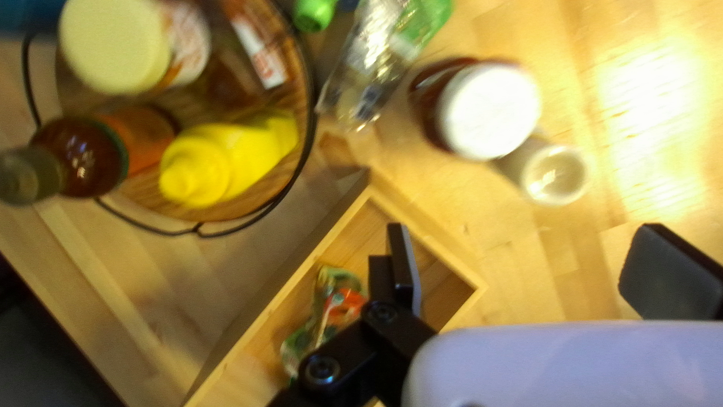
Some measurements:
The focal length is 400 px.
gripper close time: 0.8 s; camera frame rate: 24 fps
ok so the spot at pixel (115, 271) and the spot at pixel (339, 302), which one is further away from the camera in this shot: The spot at pixel (115, 271).
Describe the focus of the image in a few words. Somewhat blurry
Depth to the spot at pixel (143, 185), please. 38.4 cm.
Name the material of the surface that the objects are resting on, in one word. Wood
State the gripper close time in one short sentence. The gripper close time is 0.8 s.
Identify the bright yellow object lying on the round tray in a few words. A yellow squeeze bottle
